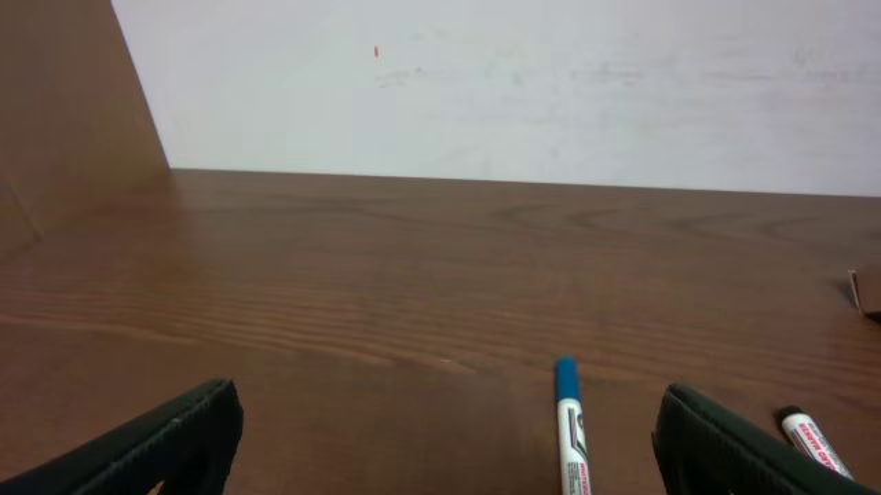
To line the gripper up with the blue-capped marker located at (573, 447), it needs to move 2.9 in to the right.
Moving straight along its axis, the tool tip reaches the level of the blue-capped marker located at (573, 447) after 4.1 in.
